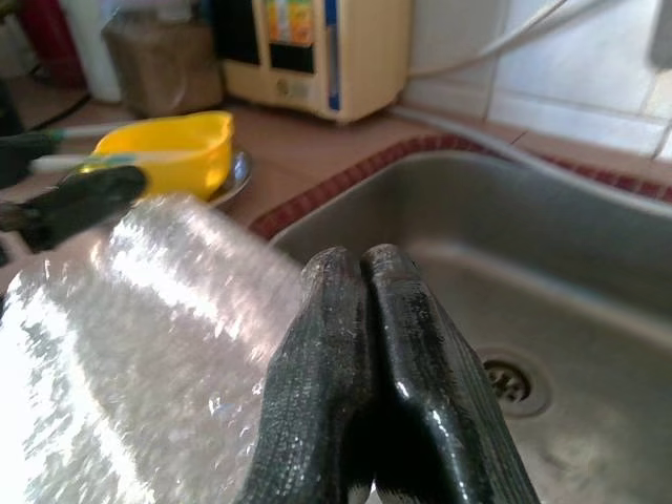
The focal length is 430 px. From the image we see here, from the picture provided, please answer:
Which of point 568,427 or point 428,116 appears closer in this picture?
point 568,427

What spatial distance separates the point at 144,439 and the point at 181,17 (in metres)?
0.50

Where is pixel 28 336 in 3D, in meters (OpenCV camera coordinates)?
(-0.170, 0.050, 0.234)

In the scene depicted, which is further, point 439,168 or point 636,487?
point 439,168

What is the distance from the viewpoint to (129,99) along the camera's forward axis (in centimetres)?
57.5

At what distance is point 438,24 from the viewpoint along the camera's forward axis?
53.9 centimetres

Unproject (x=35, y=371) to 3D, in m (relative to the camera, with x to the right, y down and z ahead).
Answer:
(-0.155, 0.065, 0.218)

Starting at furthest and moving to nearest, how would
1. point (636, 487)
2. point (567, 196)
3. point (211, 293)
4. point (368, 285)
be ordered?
point (567, 196), point (636, 487), point (211, 293), point (368, 285)

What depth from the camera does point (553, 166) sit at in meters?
0.44

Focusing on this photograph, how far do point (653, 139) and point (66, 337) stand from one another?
55.8 cm

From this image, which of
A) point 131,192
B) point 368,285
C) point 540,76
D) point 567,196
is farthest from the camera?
point 540,76

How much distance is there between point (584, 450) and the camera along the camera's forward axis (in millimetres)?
368

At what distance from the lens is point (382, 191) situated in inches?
18.96

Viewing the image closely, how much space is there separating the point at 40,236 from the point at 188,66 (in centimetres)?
37.6

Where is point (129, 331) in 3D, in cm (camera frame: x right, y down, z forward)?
(-11.2, 4.7, 23.0)

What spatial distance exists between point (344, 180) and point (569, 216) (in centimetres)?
23.9

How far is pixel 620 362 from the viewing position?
0.43 meters

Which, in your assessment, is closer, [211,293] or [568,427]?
[211,293]

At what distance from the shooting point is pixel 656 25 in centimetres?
36.4

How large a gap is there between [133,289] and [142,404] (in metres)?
0.08

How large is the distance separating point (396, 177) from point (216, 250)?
0.29 m

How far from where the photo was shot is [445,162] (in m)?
0.50

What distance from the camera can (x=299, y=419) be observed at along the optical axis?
0.05 meters
